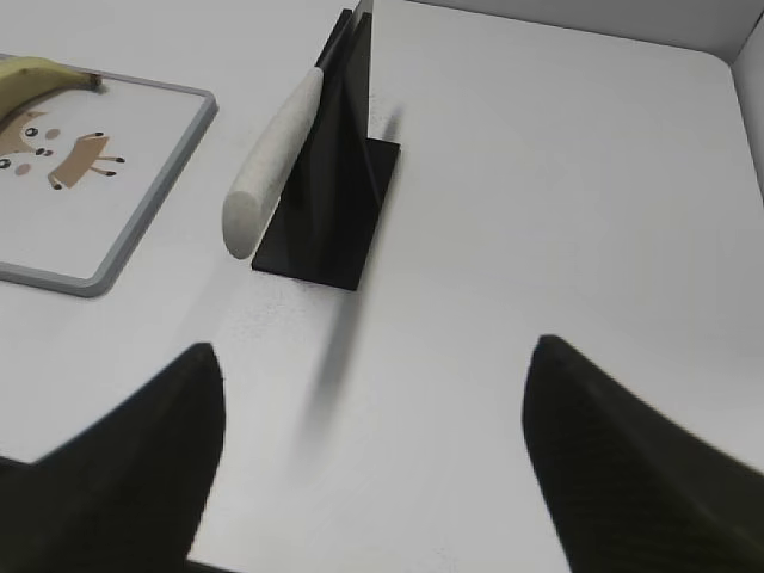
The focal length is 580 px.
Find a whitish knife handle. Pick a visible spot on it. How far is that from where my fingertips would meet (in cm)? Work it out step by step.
Where the fingertips would meet: at (378, 387), depth ≈ 12.1 cm
Whitish knife handle: at (251, 203), depth ≈ 26.7 cm
Ahead = object depth − fingertip depth = 26.7 − 12.1 = 14.6 cm
Right of the fingertips ≈ -5.9 cm
Down from the fingertips ≈ -5.3 cm
Straight-line distance = √(ahead² + right² + down²) = √(14.6² + (-5.9)² + (-5.3)²) = 16.6 cm
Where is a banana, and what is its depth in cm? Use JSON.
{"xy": [28, 78], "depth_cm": 49.1}
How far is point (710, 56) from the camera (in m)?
0.625
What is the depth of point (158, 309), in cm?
39.8
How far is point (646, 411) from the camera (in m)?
0.089
